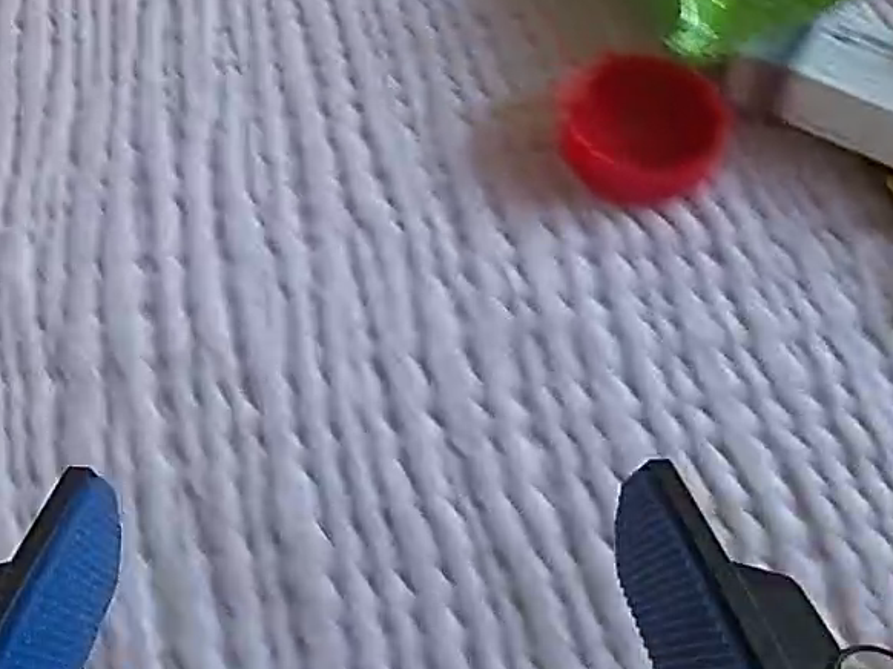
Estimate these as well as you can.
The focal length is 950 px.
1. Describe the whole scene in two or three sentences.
A pale, ridged fabric surface fills most of the view, with two blue-and-black gripper fingers reaching in from the bottom corners. Near the top right sits a round, hollow red object, like a small bowl or cap. Beside it are a shiny green item and a white, box-like object, both partly out of view.
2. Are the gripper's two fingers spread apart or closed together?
Spread apart
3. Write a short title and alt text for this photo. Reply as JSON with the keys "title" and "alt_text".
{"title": "Gripper Over Ridged Fabric", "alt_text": "Two blue-and-black gripper fingers above a pale ridged fabric, with a round red hollow object, a shiny green item and a white box-like object toward the top right."}
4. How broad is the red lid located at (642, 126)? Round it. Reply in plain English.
About 5 centimetres across.
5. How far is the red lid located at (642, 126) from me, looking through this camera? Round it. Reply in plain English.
It's 25 centimetres away.
